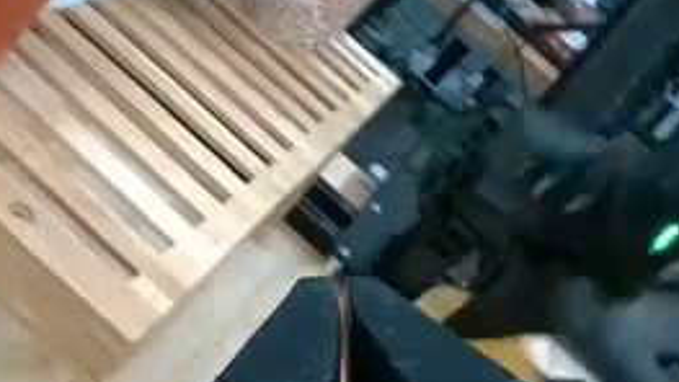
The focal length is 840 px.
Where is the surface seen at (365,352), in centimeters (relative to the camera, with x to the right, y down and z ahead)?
(0.2, 1.7, 8.7)

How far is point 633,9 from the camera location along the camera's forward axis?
2.061 feet

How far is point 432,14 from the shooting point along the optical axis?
6.877ft

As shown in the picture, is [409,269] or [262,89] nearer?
[262,89]

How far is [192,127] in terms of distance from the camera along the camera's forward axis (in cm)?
38.6

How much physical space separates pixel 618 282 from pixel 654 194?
5.2 cm

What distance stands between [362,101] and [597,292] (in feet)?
0.623

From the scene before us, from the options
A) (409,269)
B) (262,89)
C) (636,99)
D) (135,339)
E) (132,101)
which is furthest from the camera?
(409,269)

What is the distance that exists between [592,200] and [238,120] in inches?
7.69

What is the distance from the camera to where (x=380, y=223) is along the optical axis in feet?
2.574

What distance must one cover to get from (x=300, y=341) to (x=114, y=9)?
1.196 ft

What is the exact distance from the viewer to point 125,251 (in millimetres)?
290

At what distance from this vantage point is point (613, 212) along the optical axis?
45.0 centimetres

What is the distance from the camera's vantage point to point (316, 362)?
79 mm

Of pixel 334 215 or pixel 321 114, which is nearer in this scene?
pixel 321 114

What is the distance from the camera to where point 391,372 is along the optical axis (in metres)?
0.080

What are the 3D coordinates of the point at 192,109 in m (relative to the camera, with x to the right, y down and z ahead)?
(-0.071, -0.039, 0.392)

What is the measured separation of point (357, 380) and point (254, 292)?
551 millimetres

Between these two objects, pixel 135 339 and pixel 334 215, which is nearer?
pixel 135 339

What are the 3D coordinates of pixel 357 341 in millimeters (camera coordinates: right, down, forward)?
(2, 16, 89)

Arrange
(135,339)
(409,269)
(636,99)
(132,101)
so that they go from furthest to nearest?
(409,269)
(636,99)
(132,101)
(135,339)

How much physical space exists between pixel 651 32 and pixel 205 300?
14.83 inches

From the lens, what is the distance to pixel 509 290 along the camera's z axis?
487 mm
